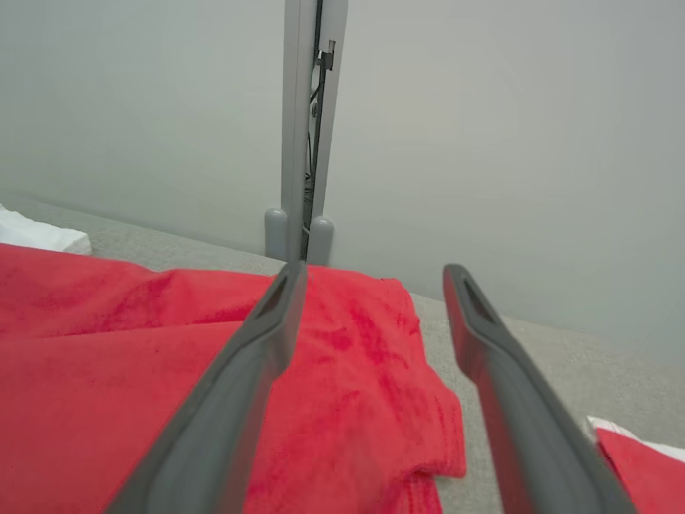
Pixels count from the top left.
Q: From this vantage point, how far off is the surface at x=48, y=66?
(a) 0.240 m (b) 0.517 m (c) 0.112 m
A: (b) 0.517 m
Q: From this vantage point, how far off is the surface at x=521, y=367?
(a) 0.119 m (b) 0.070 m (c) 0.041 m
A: (b) 0.070 m
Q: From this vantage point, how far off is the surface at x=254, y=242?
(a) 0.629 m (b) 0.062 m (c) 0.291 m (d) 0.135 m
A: (a) 0.629 m
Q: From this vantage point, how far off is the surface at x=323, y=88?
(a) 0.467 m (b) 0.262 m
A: (a) 0.467 m
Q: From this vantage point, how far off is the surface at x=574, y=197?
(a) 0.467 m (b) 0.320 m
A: (a) 0.467 m
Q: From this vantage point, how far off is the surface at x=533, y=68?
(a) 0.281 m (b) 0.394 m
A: (b) 0.394 m
